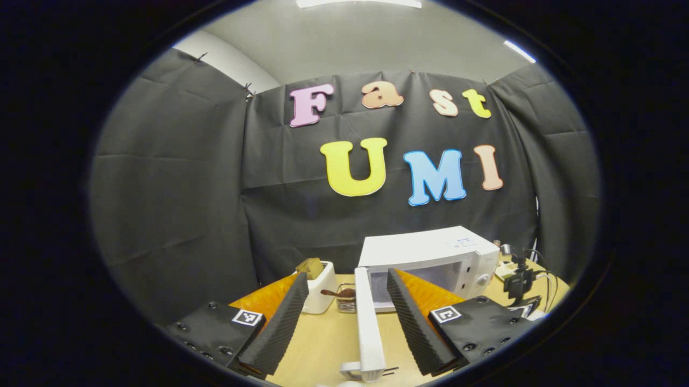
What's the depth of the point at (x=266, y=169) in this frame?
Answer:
868 mm
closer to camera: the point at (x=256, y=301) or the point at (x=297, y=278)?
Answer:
The point at (x=256, y=301)
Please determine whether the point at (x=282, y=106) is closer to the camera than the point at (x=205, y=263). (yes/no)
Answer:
No
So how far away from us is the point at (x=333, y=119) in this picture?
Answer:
909 mm
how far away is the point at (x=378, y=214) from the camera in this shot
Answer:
829 mm
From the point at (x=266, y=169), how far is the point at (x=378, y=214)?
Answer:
657 mm
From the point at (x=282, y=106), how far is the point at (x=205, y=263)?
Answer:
1117 mm
